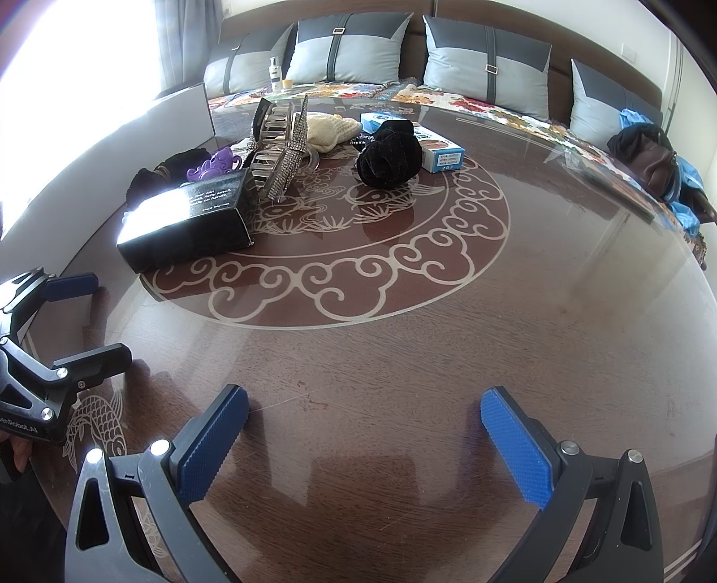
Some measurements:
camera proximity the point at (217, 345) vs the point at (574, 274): point at (217, 345)
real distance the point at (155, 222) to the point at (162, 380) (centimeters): 11
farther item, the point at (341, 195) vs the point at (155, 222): point at (341, 195)
